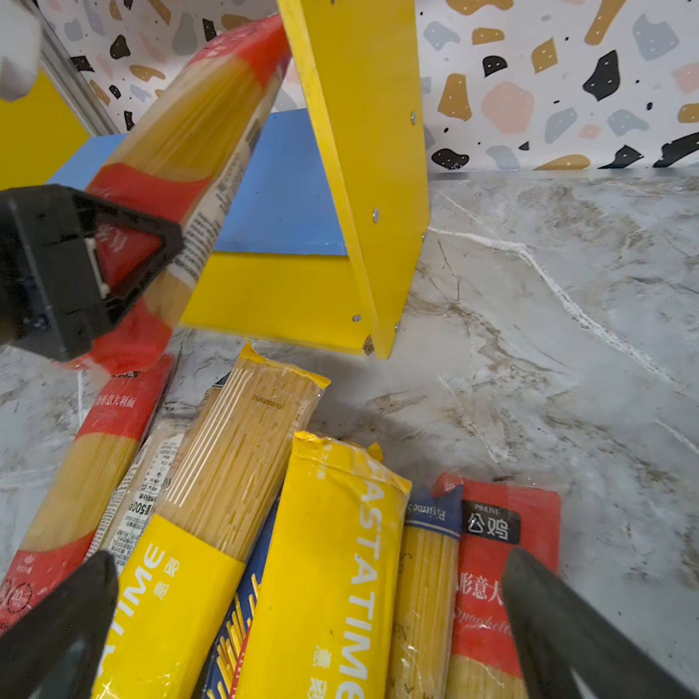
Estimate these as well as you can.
Question: Distance-wise, which is closer to the fingertips: the yellow PASTATIME pack seen at (317,649) or the yellow-wrapped pack seen at (185,566)?
Answer: yellow PASTATIME pack

